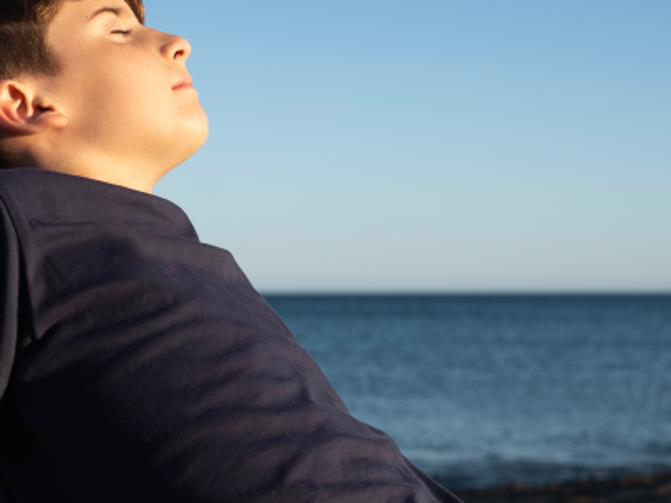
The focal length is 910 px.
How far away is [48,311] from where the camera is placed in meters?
1.22

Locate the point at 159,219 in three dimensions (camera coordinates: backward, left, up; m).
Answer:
(-1.56, 0.31, 0.06)

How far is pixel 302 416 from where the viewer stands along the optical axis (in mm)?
1310

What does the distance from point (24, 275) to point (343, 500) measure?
1.76 feet

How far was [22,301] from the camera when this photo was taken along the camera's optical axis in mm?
1210

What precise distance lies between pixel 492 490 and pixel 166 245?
933 centimetres

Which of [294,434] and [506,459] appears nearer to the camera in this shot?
[294,434]

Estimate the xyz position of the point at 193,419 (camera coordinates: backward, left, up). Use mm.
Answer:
(-1216, 193, -227)

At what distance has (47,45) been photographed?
5.28 feet

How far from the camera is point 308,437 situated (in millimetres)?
1296

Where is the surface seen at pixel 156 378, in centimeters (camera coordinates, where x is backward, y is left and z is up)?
(-123, 24, -17)

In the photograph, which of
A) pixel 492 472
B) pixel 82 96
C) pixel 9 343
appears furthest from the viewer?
pixel 492 472

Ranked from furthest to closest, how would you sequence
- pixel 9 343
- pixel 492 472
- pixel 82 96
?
pixel 492 472
pixel 82 96
pixel 9 343

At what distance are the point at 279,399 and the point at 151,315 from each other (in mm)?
220

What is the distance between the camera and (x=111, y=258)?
1.32 metres

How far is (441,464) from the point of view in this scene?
1646 centimetres

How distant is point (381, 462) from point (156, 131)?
0.69 meters

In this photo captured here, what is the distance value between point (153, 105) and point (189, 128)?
8 cm

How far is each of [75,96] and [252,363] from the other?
60 centimetres

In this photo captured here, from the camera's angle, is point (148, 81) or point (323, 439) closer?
point (323, 439)

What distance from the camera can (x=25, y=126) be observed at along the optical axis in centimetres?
156

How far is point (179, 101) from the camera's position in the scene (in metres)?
1.64
